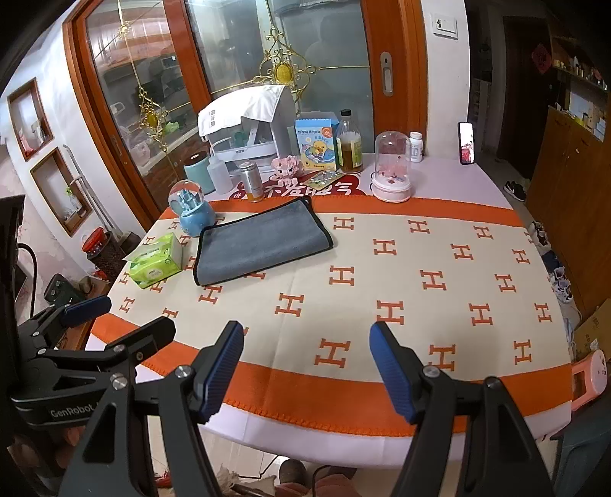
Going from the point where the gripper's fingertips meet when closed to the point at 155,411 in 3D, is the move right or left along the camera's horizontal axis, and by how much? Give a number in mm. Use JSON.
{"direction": "left", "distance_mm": 63}

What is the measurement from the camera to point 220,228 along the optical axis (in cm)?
56.7

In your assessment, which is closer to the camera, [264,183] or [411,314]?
[411,314]

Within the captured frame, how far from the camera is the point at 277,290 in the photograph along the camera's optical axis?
429mm

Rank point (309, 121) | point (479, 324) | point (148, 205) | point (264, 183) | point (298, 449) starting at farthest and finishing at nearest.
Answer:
1. point (148, 205)
2. point (264, 183)
3. point (309, 121)
4. point (479, 324)
5. point (298, 449)

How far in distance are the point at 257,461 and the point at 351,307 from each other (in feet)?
3.059

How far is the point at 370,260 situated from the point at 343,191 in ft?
0.840

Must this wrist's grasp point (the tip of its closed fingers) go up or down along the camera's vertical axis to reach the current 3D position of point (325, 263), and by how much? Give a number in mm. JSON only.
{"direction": "up", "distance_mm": 36}

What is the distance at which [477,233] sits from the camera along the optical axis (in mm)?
439

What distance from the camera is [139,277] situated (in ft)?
1.520

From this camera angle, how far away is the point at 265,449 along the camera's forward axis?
0.822 feet

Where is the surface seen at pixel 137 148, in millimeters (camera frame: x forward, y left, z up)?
(1022, 1027, 694)

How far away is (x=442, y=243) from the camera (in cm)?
43.8

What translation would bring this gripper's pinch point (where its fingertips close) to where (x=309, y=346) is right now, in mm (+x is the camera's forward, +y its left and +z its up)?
(220, -5, -94)

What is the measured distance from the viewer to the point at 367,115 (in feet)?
2.305

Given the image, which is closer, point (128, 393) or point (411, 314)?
point (128, 393)

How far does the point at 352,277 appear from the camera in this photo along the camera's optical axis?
1.389 feet

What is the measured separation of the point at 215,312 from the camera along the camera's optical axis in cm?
41.8

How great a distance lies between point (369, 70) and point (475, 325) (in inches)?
31.24

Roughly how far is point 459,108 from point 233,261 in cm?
86.4

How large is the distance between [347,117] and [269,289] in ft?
1.641

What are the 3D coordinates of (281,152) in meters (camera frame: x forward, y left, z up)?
(0.705, 0.082, 0.361)

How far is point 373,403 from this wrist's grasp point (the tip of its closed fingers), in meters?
0.234

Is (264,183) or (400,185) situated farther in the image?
(264,183)

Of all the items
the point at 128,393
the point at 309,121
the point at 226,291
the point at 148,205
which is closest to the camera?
the point at 128,393

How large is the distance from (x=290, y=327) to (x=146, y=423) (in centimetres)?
31.7

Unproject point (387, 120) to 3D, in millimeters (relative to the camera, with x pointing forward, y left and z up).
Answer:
(675, -284, 498)
